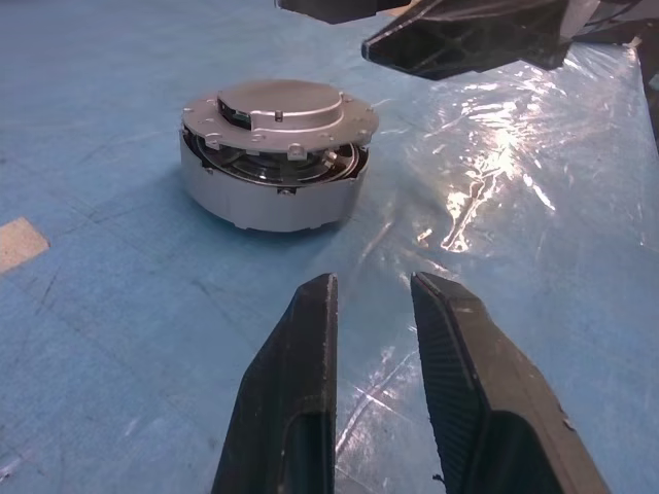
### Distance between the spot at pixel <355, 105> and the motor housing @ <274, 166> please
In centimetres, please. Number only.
5.8

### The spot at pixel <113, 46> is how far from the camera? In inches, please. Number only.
12.8

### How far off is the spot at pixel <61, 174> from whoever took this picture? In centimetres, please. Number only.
19.9

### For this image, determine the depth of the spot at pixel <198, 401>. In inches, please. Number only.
5.2

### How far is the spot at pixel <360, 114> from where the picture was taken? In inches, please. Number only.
7.8

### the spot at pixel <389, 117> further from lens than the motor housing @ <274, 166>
Yep.

